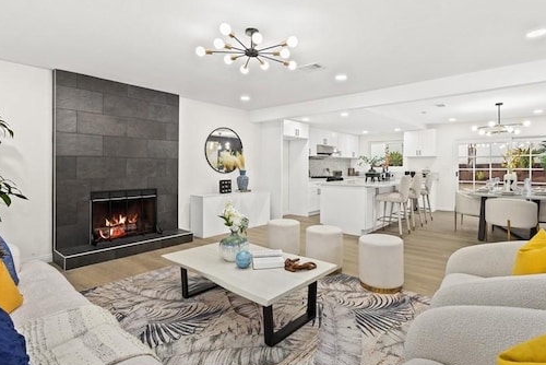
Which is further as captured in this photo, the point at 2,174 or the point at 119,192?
the point at 119,192

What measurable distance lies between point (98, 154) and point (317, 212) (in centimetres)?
484

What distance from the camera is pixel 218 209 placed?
555 centimetres

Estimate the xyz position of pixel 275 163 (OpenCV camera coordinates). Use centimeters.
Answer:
(8, -40, 653)

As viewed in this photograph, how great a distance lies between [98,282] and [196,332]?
162 cm

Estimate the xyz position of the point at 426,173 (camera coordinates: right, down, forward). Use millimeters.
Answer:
(3938, -237, 7689)

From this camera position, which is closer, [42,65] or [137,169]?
[42,65]

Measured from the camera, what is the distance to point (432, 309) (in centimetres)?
132

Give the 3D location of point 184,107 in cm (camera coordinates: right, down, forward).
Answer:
(-151, -128, 546)

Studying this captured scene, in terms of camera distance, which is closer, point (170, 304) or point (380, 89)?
point (170, 304)

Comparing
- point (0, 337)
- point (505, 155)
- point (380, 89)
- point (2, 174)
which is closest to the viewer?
point (0, 337)

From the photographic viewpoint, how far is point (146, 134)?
4905mm

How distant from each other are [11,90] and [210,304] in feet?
11.4

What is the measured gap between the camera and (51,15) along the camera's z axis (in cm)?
264

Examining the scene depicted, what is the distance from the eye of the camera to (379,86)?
4.47 m

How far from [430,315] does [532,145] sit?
796 cm

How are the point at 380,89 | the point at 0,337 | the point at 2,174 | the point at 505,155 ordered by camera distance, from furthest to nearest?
the point at 505,155 → the point at 380,89 → the point at 2,174 → the point at 0,337

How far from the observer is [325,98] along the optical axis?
5233 millimetres

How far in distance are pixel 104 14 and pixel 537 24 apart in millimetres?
3580

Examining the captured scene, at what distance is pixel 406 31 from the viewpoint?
2.70 m

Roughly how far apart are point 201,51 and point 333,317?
247 centimetres

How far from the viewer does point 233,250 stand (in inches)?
102

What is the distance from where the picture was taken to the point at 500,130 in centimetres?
593
